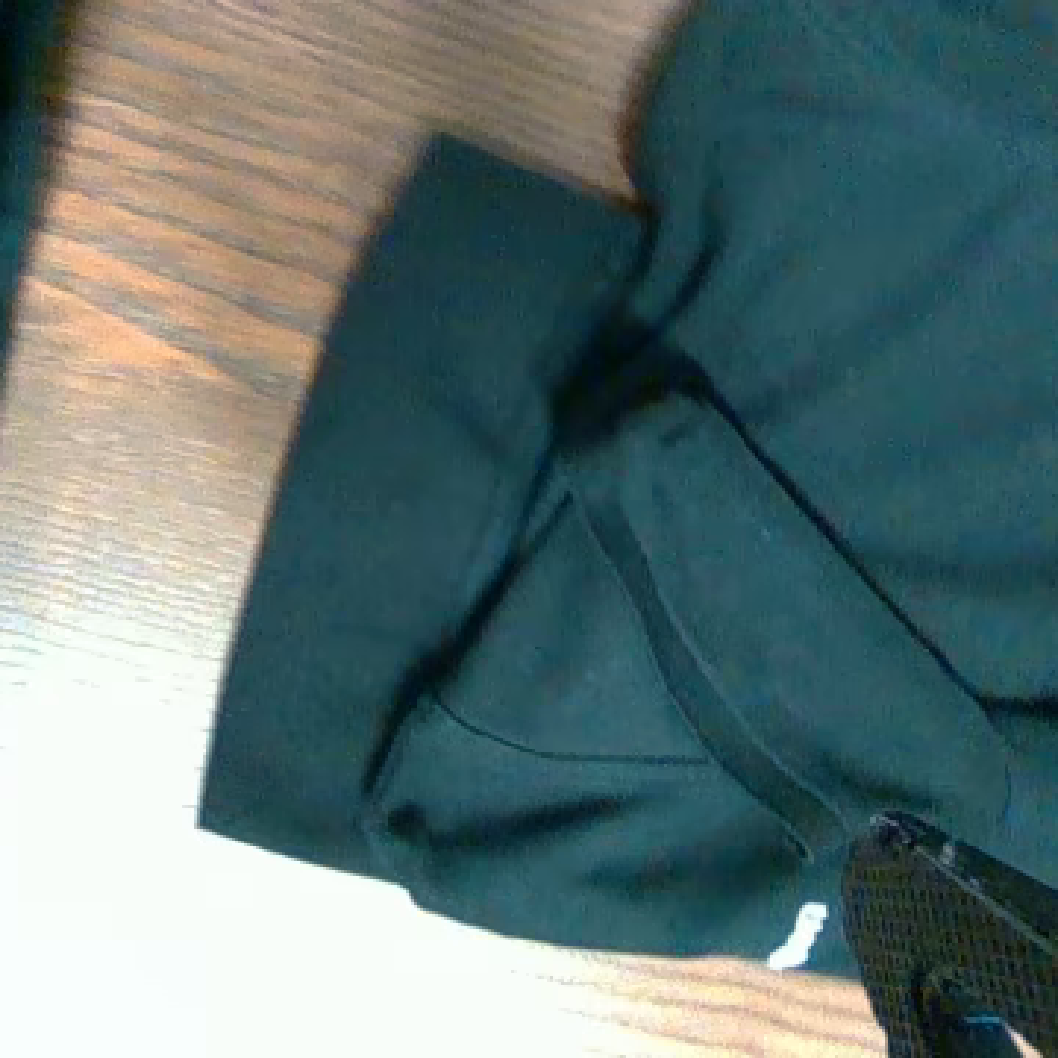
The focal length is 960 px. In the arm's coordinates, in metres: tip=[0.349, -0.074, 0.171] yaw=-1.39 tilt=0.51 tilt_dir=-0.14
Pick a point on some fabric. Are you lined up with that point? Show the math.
Fabric: at (800, 527)
Spot straight below the gripper: (289, 660)
Error right in the picture ≈ 0.154 m
Error up in the picture ≈ 0.040 m
Picture right, in the arm's axes = (cos(yaw), sin(yaw)) = (cos(-1.39), sin(-1.39)) = (0.180, -0.984)
Picture up, in the arm's axes = (-sin(yaw), cos(yaw)) = (0.984, 0.180)
Move = error right · picture right + error up · picture up = 0.154 · (0.180, -0.984) + 0.040 · (0.984, 0.180) = (0.067, -0.144) m
New position = tip + move = (0.349, -0.074) + (0.067, -0.144) = (0.416, -0.218) m
Distance to move = √(0.067² + (-0.144)²) = 0.159 m
Lined up (within 0.02 m)? 0.159 ≥ 0.02, so no
